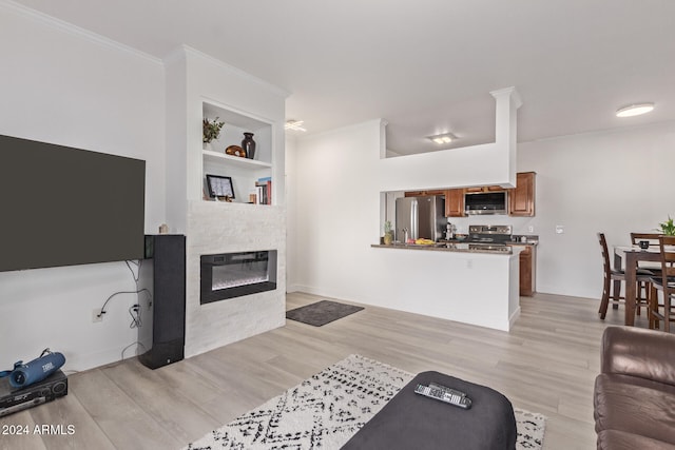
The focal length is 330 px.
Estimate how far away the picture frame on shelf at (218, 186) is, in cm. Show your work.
Edges: (206, 186), (233, 186)
True span ~ 28.7 cm
Apparent span = 233 - 206 = 27 px
Distance from the camera = focal length * true span / apparent span = 330 * 28.7 / 27 = 350.8 cm
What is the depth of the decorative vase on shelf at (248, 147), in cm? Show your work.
Edges: (248, 132), (248, 158)
True span ~ 29.8 cm
Apparent span = 158 - 132 = 26 px
Distance from the camera = focal length * true span / apparent span = 330 * 29.8 / 26 = 378.2 cm
